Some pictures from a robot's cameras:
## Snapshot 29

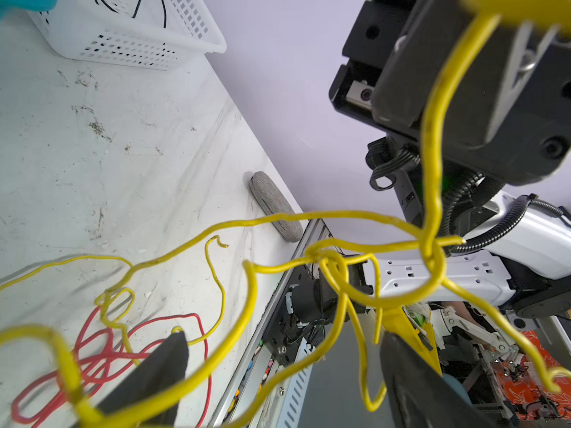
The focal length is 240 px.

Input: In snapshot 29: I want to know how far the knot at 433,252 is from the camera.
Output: ~7.5cm.
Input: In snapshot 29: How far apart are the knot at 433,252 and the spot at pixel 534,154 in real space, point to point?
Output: ~5.7cm.
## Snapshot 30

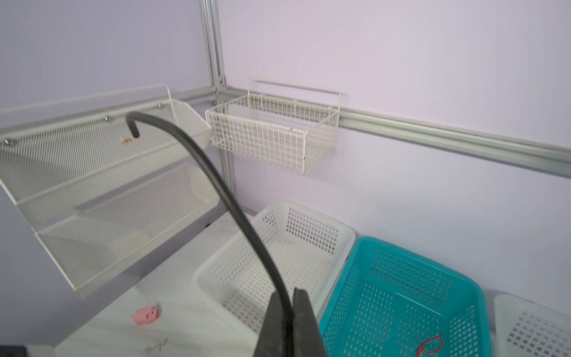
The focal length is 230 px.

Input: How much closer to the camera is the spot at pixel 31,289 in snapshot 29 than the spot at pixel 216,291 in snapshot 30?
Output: 34.7cm.
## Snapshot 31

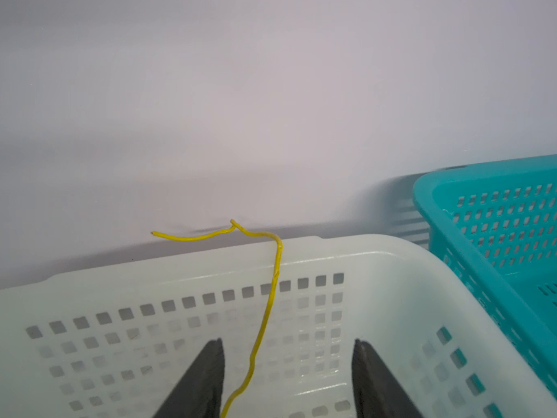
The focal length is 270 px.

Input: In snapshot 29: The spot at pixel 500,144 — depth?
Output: ~9.2cm.
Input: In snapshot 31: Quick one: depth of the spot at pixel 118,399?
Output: ~18.0cm.
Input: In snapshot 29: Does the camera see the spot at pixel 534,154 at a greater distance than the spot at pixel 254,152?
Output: No.
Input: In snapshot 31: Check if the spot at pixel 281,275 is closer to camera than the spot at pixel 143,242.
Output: Yes.
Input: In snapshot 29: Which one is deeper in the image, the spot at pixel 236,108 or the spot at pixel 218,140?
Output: The spot at pixel 236,108.
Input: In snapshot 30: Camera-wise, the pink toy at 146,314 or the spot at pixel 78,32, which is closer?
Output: The spot at pixel 78,32.
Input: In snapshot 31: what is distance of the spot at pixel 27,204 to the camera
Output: ~19.4cm.
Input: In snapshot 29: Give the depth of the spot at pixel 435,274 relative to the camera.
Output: ~8.5cm.
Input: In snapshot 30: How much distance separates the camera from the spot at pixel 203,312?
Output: ~53.8cm.
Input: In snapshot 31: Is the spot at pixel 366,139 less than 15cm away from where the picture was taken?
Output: No.
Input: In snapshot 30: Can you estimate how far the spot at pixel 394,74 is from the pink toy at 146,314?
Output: ~70.1cm.
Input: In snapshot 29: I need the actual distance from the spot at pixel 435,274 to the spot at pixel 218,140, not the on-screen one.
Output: ~46.2cm.
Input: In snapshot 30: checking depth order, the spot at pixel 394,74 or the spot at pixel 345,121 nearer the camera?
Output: The spot at pixel 394,74.
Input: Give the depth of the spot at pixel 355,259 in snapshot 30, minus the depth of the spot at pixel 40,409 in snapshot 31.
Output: 37.8cm.
